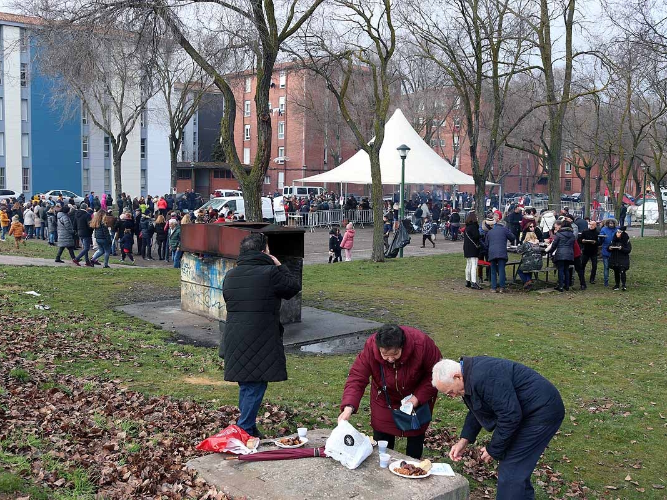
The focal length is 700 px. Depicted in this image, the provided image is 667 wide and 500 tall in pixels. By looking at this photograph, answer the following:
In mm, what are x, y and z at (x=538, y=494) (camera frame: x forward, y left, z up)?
(5710, -1683, -2009)

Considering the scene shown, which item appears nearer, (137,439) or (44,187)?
(137,439)

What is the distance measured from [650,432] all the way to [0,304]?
1039cm

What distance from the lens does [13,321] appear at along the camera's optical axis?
433 inches

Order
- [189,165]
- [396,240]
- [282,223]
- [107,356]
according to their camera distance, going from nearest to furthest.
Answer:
[107,356] < [396,240] < [282,223] < [189,165]

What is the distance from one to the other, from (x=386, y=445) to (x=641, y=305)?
1115 cm

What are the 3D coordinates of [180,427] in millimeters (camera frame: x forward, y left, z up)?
(6570, 1441, -1667)

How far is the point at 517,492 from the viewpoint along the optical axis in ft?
15.2

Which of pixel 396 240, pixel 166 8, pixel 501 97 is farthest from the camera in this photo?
pixel 501 97

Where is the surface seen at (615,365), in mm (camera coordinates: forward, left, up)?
(9759, -3959, -1619)

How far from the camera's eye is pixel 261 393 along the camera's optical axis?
580cm

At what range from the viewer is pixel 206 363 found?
9.29m

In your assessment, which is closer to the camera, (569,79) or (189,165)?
(569,79)

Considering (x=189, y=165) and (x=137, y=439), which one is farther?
(x=189, y=165)

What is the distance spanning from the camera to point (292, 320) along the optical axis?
39.1ft

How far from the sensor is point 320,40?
18425mm

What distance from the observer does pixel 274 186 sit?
73.0m

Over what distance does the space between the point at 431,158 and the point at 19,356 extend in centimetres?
2197

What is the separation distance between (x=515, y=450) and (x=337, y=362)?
5.16 meters

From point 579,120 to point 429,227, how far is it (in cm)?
2252

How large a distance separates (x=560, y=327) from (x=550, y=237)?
6.29 m

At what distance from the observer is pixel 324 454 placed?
16.8 ft

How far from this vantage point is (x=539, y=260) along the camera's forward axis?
51.8 ft
